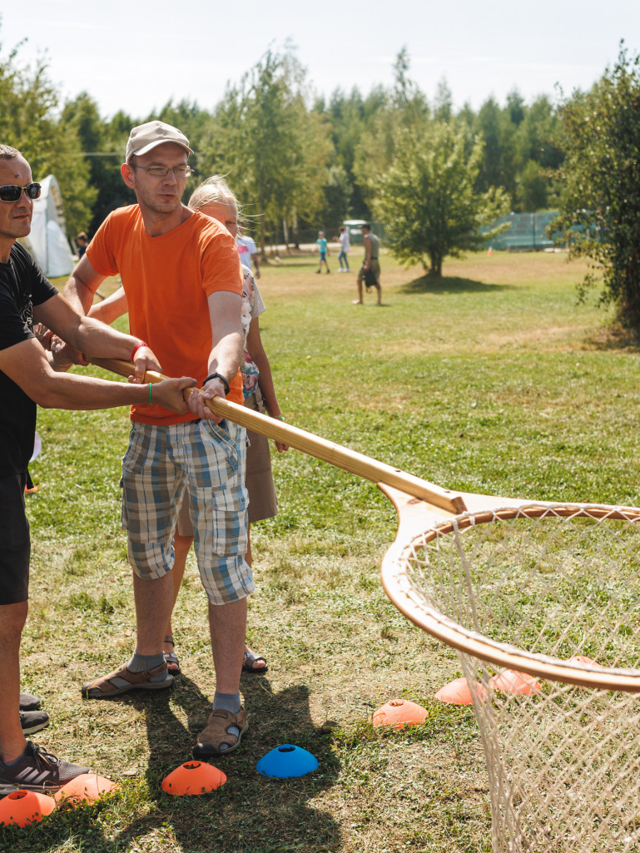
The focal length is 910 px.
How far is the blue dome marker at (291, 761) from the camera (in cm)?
339.8
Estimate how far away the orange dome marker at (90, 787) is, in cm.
327.3
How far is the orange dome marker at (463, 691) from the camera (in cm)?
385.7
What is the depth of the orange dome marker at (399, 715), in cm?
370.9
